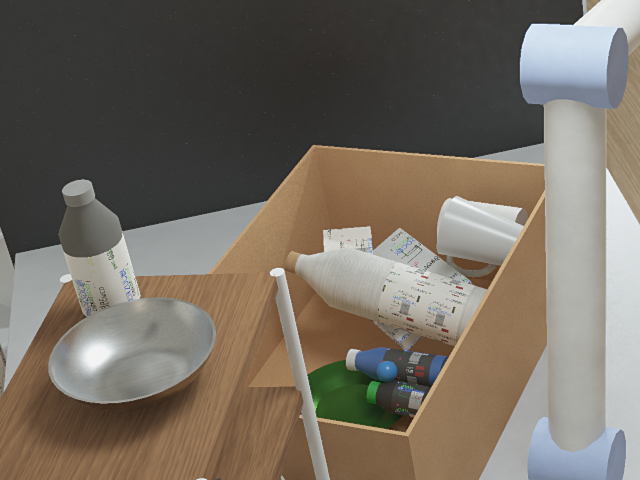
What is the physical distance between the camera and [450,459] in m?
1.880

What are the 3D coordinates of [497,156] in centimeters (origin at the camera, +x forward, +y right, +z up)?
(266.4, 31.1, 14.6)

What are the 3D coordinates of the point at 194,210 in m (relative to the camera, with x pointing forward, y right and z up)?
(2.660, -0.220, 0.052)

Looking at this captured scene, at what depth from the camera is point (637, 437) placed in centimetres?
200.5

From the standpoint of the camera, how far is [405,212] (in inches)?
92.27

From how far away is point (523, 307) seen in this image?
2.082m

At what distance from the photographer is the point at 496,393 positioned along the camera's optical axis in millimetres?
2015

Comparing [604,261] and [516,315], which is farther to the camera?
[516,315]

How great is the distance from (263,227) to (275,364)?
0.208 m

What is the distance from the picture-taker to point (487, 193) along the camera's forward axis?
7.405 ft

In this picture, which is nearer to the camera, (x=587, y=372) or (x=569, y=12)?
(x=587, y=372)

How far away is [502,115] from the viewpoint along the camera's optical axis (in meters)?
2.636

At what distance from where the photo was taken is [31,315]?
2.490m

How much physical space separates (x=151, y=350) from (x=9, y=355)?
3.131 feet

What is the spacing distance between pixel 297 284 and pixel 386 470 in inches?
23.40

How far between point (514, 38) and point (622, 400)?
747 millimetres

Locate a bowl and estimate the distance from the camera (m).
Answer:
(133, 354), 1.510 m

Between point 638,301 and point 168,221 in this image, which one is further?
point 168,221
